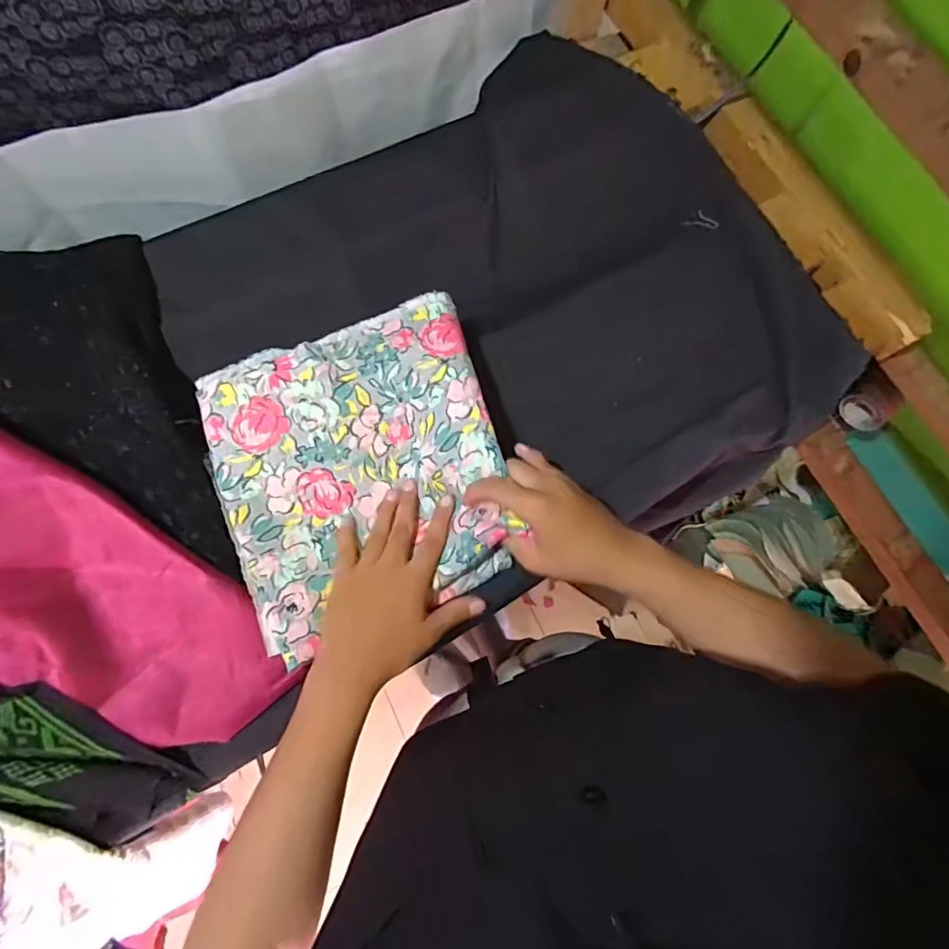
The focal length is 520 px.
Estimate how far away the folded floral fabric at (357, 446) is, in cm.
43.0
